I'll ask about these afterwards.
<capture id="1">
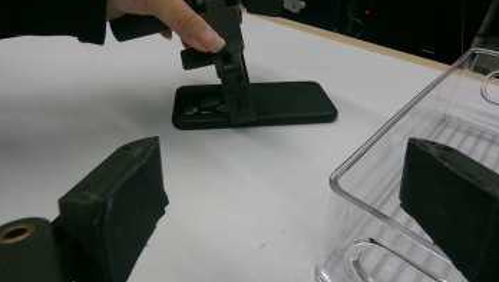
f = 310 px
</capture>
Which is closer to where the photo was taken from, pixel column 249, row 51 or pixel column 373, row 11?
pixel column 249, row 51
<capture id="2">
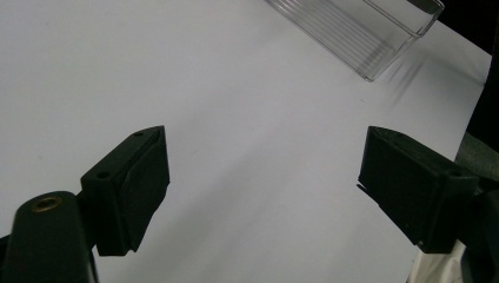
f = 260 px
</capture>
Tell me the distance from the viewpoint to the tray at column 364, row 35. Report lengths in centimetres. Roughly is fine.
36 cm
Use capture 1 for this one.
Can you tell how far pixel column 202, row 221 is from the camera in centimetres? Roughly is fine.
21 cm
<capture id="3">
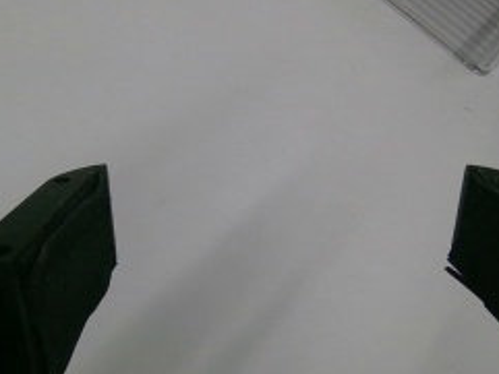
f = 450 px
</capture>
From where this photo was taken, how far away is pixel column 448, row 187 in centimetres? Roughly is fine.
25 cm
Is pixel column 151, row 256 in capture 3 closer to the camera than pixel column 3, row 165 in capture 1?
yes
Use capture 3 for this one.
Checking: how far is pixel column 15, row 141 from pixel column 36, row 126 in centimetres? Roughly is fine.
1 cm
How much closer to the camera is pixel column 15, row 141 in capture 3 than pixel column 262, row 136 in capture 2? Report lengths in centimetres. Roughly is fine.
4 cm
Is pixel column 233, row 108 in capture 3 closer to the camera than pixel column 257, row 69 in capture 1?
yes
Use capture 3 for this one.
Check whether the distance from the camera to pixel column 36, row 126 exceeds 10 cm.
yes
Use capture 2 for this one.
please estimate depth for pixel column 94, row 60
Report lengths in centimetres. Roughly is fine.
23 cm
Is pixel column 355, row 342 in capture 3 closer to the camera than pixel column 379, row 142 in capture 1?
no
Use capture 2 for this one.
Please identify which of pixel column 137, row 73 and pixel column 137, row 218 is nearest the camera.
pixel column 137, row 218
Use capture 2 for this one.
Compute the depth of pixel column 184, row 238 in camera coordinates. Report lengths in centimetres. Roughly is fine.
18 cm
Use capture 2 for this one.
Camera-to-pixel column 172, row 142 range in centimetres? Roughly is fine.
21 cm
